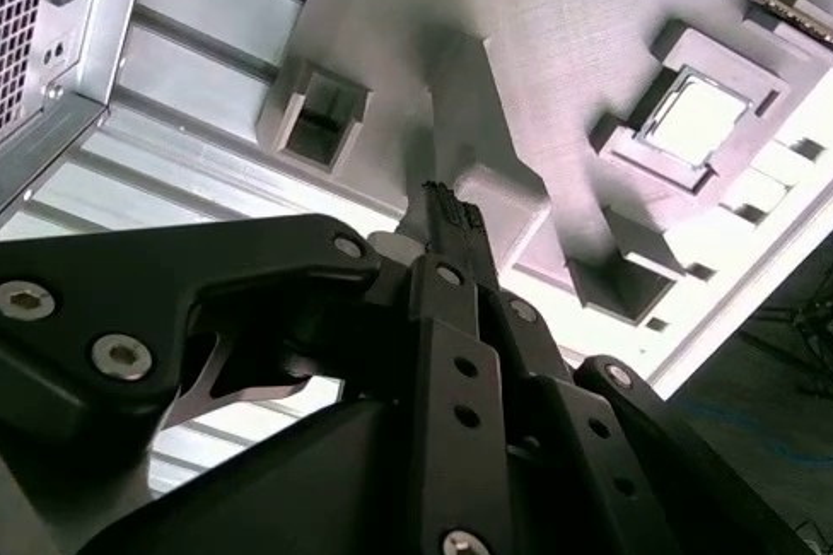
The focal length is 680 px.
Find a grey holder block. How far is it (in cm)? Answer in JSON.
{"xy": [629, 284], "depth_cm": 34.2}
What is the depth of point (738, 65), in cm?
28.5
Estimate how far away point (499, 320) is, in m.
0.12
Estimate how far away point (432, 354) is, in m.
0.09
